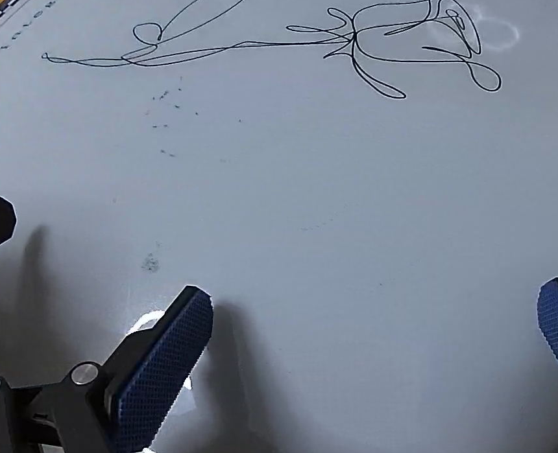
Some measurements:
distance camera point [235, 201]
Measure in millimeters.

Close to 138 millimeters.

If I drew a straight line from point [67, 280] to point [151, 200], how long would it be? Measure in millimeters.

Roughly 47 millimeters.

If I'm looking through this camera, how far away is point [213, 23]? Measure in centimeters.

Looks like 20.0 centimeters.

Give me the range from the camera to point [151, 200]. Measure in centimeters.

Close to 14.6 centimeters.

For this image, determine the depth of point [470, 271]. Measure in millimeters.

Estimated at 108 millimeters.

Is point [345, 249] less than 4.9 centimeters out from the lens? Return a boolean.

false

